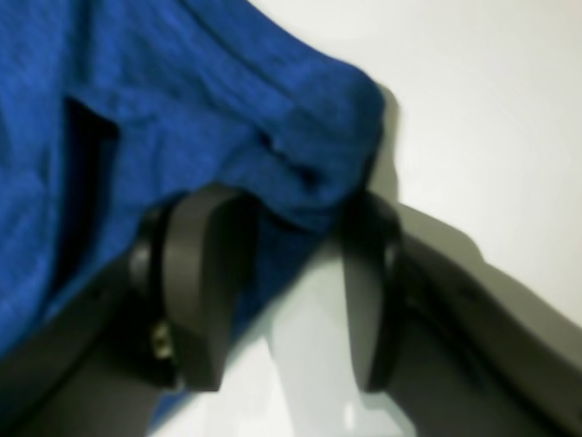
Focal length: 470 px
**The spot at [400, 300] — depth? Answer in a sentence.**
It's about 0.082 meters away.

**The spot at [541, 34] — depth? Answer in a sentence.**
It's about 0.105 meters away.

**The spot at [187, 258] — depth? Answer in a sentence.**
It's about 0.085 meters away.

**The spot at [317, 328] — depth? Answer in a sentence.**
It's about 0.127 meters away.

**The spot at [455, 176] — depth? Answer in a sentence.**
It's about 0.111 meters away.

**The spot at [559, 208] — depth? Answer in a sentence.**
It's about 0.100 meters away.

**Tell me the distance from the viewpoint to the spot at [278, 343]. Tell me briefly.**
Close to 0.132 meters.

